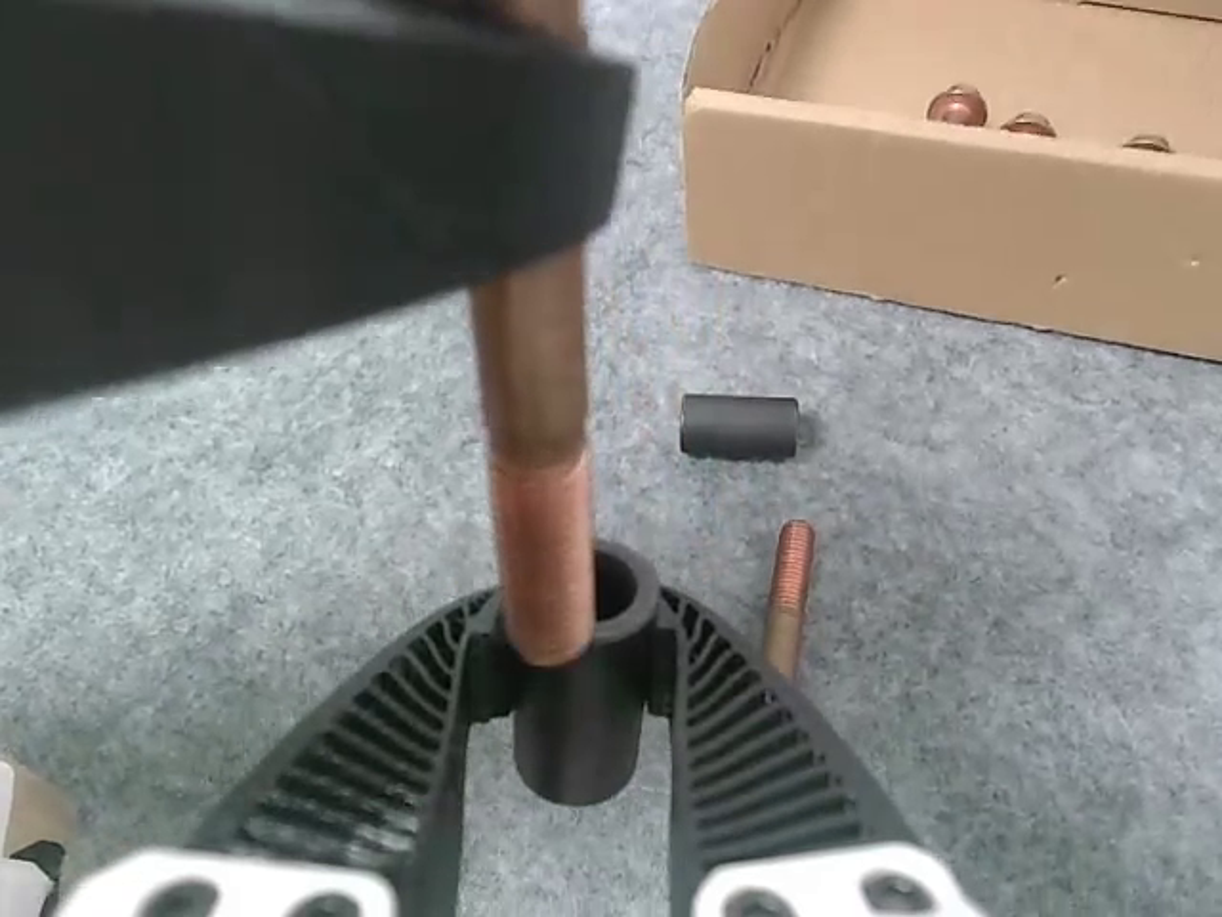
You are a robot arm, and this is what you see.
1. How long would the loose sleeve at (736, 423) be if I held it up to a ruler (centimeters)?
~3.4 cm
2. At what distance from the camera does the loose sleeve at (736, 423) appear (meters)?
~0.252 m
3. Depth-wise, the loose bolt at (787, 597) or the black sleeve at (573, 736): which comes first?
The black sleeve
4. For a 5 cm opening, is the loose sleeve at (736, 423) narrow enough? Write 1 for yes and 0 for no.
1
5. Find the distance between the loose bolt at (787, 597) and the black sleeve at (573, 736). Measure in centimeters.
~12.0 cm
